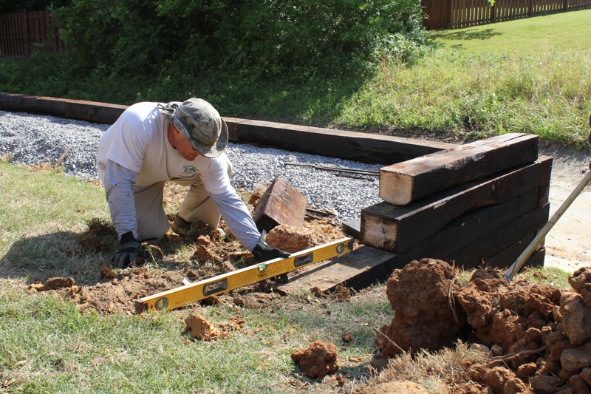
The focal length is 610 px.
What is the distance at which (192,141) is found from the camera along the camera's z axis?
4.20 m

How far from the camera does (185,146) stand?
14.3ft

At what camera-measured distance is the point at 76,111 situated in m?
11.1

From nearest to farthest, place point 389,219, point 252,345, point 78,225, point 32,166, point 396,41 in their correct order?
point 252,345, point 389,219, point 78,225, point 32,166, point 396,41

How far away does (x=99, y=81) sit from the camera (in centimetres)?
1566

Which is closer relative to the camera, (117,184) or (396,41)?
(117,184)

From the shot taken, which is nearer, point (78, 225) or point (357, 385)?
point (357, 385)

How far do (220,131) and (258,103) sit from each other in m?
7.72

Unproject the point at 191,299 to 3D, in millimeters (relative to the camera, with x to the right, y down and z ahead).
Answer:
(-633, 627, 3709)

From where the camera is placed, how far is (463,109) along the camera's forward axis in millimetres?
9477

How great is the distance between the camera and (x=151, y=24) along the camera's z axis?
48.4 feet

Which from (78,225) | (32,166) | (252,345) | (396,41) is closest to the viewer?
(252,345)

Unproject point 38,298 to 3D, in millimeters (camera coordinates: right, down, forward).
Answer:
(-1506, 594, 3566)

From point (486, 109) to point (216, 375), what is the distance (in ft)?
24.6

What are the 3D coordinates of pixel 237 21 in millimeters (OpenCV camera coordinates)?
(-1342, -4070, 14070)

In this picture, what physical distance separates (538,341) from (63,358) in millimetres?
2240

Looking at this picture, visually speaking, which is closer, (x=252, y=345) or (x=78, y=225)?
(x=252, y=345)

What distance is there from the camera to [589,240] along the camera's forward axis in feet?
21.2

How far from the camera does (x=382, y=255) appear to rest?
4406 mm

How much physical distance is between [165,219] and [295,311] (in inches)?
73.9

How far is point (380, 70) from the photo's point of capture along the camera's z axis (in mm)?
12211

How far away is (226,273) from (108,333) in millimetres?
1147

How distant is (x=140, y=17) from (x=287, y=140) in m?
8.12
